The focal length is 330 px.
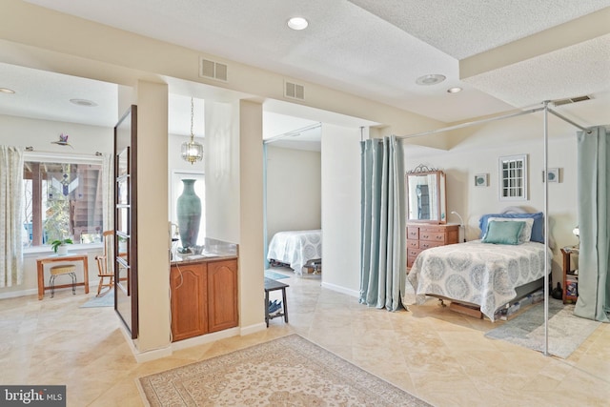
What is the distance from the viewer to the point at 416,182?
6.39 metres

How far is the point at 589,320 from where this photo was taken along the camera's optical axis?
364cm

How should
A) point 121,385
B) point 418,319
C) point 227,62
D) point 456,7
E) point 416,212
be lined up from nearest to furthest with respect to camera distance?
1. point 456,7
2. point 121,385
3. point 227,62
4. point 418,319
5. point 416,212

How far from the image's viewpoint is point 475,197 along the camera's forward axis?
5641 mm

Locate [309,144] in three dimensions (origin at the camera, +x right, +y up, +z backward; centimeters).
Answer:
(10, 133, -750)

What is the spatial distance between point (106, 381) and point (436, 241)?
4977 millimetres

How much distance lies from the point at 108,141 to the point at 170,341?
4.04m

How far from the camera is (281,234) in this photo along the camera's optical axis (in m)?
6.76

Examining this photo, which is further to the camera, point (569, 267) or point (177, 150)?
point (177, 150)

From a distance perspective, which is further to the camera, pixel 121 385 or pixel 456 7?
pixel 121 385

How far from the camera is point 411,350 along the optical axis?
9.79 ft

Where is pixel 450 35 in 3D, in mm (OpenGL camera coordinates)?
(983, 1135, -2252)

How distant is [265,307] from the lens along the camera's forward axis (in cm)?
358

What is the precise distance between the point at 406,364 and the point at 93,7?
11.5ft

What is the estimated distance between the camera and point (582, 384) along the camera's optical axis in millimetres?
2391

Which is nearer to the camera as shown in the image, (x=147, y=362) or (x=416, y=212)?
(x=147, y=362)

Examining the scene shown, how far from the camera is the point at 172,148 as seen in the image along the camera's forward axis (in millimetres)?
6270

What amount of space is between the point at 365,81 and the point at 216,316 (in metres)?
2.90

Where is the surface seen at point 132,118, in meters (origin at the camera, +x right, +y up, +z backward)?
(-1.45, 0.71, -2.80)

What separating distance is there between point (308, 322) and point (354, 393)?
1420 millimetres

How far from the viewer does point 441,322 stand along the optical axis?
12.1 ft

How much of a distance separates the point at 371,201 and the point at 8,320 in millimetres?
4543

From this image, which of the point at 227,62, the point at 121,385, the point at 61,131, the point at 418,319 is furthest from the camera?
the point at 61,131
